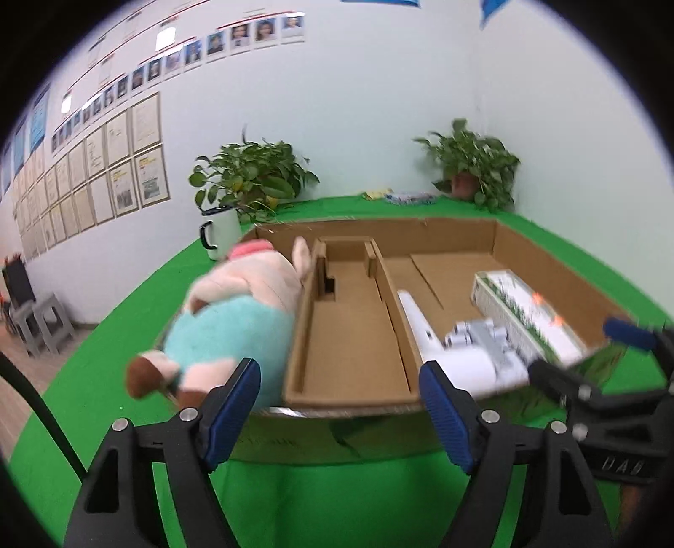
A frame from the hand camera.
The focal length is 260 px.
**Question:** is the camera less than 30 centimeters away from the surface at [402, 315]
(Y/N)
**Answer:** Y

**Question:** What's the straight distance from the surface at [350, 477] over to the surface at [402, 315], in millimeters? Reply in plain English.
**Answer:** The actual distance between the surface at [350, 477] and the surface at [402, 315] is close to 126 millimeters.

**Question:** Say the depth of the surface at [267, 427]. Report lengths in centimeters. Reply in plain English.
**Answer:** From where the picture was taken, the surface at [267, 427] is about 12.4 centimeters away.

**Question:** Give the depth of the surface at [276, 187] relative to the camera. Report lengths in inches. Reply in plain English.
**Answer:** The surface at [276, 187] is at a depth of 33.4 inches.

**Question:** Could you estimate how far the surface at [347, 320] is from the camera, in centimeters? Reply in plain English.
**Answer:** The surface at [347, 320] is at a depth of 22.3 centimeters.

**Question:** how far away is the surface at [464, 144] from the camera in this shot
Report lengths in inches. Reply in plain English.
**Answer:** From the viewpoint of this photo, the surface at [464, 144] is 33.9 inches away.

